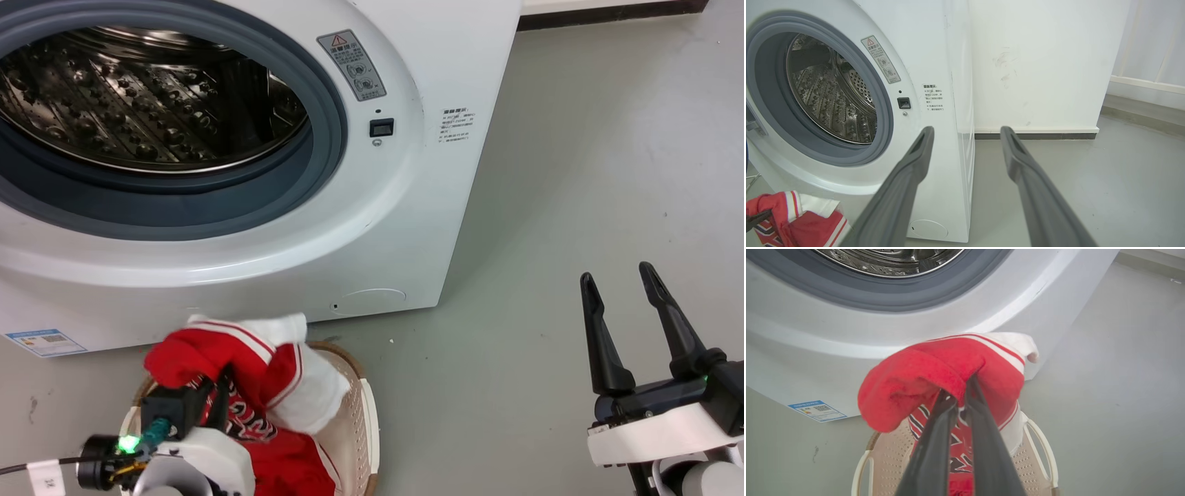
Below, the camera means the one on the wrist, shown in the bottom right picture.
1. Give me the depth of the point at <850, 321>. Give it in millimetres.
240 mm
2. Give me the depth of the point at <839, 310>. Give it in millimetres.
222 mm
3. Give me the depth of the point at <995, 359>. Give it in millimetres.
101 mm
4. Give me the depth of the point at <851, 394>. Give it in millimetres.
353 mm
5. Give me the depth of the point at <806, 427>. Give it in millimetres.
445 mm
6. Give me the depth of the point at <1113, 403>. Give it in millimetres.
495 mm
